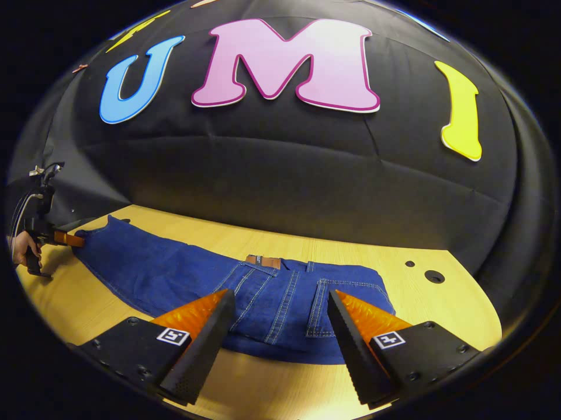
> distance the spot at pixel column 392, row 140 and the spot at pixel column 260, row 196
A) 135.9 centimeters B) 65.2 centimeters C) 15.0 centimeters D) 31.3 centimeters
D
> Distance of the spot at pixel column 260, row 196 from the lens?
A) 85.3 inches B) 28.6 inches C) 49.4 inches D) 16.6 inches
D
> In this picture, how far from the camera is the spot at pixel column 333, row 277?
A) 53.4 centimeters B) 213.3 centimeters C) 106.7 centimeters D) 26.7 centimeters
D
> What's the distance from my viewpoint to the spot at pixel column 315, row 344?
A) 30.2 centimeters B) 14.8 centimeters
B
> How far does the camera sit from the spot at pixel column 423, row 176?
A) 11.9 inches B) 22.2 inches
A
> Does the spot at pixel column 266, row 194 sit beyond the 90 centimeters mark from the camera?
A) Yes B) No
B
